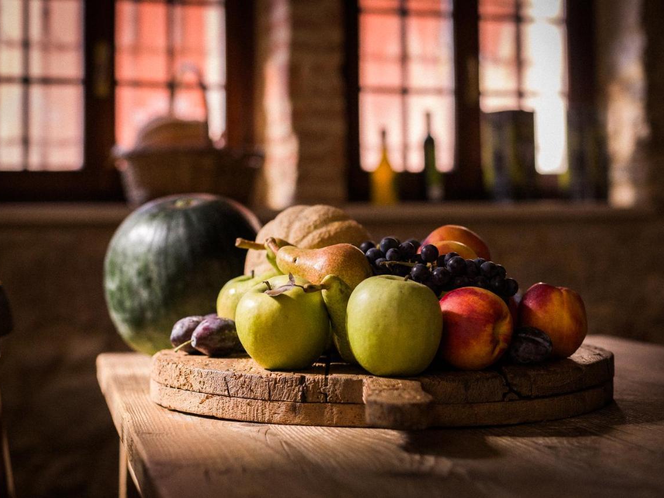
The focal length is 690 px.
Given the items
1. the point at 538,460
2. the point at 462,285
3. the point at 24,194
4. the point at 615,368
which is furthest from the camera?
the point at 24,194

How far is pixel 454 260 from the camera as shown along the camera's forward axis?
0.94 metres

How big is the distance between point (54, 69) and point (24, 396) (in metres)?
1.34

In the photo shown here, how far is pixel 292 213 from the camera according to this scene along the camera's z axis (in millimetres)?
1182

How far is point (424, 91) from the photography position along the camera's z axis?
10.8 feet

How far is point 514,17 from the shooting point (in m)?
3.41

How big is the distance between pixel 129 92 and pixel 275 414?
2.45 metres

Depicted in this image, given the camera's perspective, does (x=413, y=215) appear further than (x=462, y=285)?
Yes

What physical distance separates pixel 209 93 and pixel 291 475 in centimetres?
266

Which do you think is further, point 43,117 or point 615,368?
point 43,117

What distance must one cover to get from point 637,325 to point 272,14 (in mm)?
2154

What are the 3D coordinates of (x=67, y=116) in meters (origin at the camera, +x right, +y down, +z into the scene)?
(-1.11, -0.56, 2.91)

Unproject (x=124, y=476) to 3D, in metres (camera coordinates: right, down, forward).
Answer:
(-0.43, 0.47, 1.44)

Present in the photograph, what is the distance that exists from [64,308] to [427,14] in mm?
2105

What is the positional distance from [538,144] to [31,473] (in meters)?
2.66

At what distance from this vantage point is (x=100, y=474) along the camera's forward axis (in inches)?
101

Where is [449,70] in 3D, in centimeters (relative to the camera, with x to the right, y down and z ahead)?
(57, -86, 333)

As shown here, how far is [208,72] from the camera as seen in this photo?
3071mm

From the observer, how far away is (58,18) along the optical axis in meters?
2.88

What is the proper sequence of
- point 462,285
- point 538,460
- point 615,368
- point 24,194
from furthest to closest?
point 24,194
point 615,368
point 462,285
point 538,460

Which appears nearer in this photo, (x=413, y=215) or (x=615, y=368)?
(x=615, y=368)

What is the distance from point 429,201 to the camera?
129 inches

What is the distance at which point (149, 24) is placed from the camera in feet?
9.76
